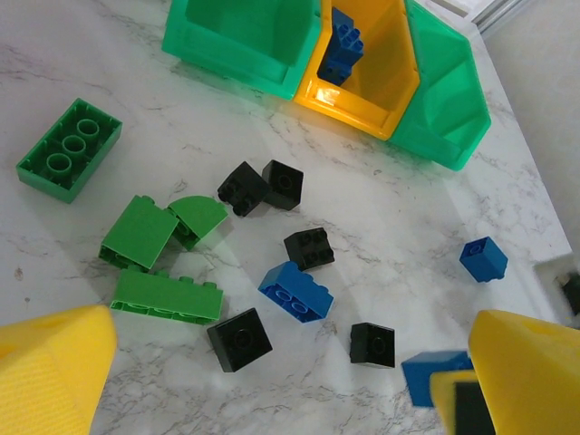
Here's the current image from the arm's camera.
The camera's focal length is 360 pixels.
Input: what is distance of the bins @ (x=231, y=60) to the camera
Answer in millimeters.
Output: 302 mm
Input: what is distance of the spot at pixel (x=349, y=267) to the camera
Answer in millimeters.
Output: 332 mm
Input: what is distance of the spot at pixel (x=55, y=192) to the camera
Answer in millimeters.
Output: 219 mm
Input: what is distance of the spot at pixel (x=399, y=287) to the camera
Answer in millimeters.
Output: 355 mm
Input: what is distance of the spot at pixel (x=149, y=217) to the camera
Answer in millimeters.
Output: 224 mm
